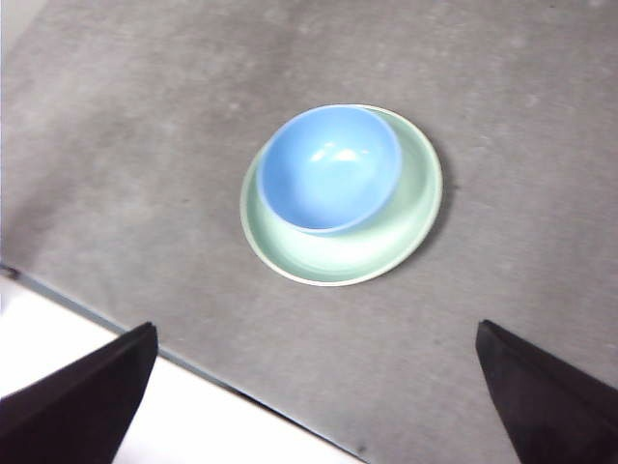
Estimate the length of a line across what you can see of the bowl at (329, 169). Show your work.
Real span: about 13.2 cm
Edges: (281, 217), (380, 118)
Apparent span = sqrt((380 - 281)^2 + (217 - 118)^2) = 140 px
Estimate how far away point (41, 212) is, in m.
0.558
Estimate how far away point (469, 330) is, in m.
0.365
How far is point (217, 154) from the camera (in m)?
0.514
